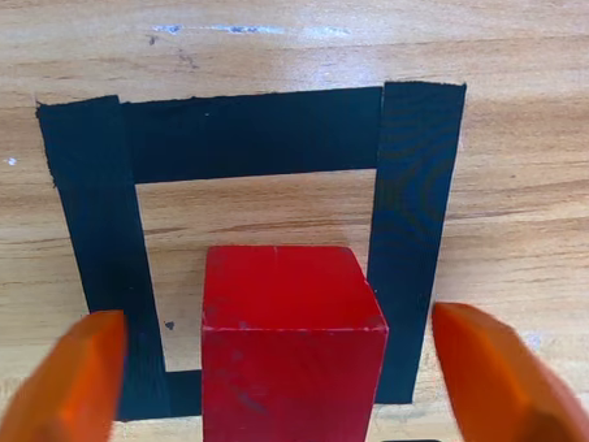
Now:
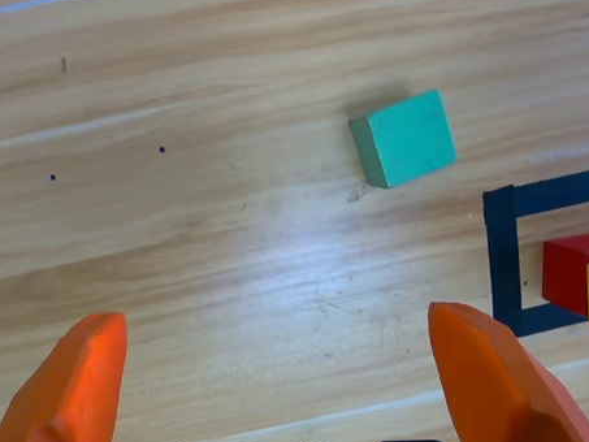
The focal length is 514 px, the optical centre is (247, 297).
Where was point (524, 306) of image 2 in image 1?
[170, 366]
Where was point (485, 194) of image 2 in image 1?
[43, 110]
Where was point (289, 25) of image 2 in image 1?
out of view
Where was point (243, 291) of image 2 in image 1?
out of view
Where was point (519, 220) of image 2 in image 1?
[142, 190]
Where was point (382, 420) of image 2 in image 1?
out of view
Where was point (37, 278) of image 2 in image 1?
out of view
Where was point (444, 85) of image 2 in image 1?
out of view
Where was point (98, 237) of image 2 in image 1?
out of view
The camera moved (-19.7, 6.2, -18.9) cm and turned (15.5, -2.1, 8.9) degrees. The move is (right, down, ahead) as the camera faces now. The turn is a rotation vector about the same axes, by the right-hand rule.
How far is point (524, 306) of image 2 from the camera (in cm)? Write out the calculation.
Match in image 1: (170, 366)
Lens distortion: small
With the camera's turn undone = (170, 366) rotated by (-15.5, 2.1, -8.9) degrees = (208, 526)
Parallax in x = 208 - 524 = -316 px
Pixels from centre = 208 - 247 = -39 px
Depth = (focal length * move right - pixels from centre * move ahead) / parallax = (514 * (-19.7) - (-39) * (-18.9)) / (-316) = (-10125.8 - 737.1) / (-316) = -10862.9 / (-316) = 34.4 cm
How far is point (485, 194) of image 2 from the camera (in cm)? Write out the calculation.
Match in image 1: (43, 110)
Lens distortion: small
With the camera's turn undone = (43, 110) rotated by (-15.5, 2.1, -8.9) degrees = (60, 287)
Parallax in x = 60 - 485 = -425 px
Pixels from centre = 60 - 247 = -187 px
Depth = (focal length * move right - pixels from centre * move ahead) / parallax = (514 * (-19.7) - (-187) * (-18.9)) / (-425) = (-10125.8 - 3534.3) / (-425) = -13660.1 / (-425) = 32.1 cm
